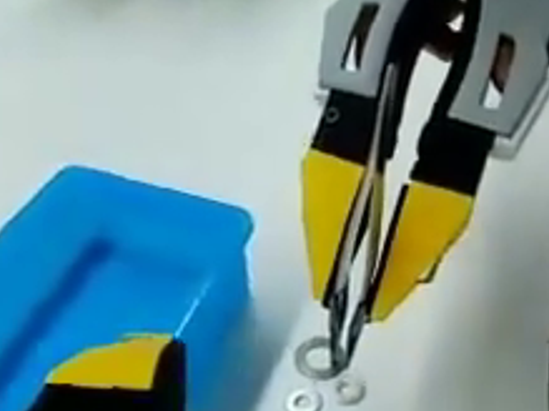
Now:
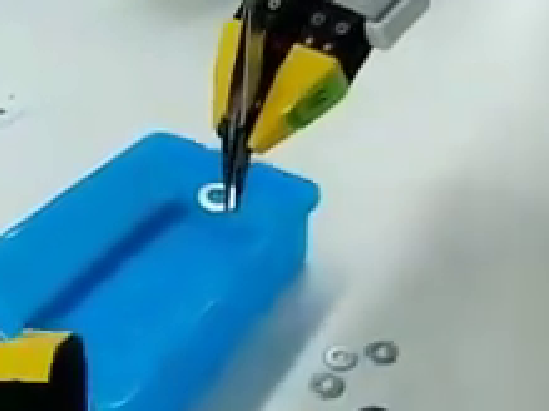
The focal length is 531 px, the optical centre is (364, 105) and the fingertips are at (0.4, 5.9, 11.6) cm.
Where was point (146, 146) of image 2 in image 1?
[61, 183]
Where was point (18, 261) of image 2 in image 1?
out of view
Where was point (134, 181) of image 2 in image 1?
[54, 225]
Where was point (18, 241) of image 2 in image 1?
out of view
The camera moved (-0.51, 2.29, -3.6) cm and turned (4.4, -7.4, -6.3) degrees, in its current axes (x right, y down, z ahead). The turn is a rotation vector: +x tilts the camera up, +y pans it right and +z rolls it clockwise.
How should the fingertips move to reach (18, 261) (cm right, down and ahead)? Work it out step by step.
Same point in image 1: out of view, so can't triangulate
Depth ≈ 22.3 cm
Right of the camera ≈ -17.9 cm
Down from the camera ≈ 8.1 cm
Offset = (right, down, depth) - fingertips = (-17.9, 8.1, 22.3) - (0.4, 5.9, 11.6) = (-18.3, 2.2, 10.7) cm
Is that point where the fingertips would close? no
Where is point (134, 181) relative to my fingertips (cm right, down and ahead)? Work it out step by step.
Same point in image 1: (54, 225)
Lens distortion: too large to triangulate
Depth ≈ 30.2 cm
Right of the camera ≈ -14.2 cm
Down from the camera ≈ 4.7 cm
Offset = (right, down, depth) - fingertips = (-14.2, 4.7, 30.2) - (0.4, 5.9, 11.6) = (-14.6, -1.2, 18.6) cm
Is that point where the fingertips would close? no
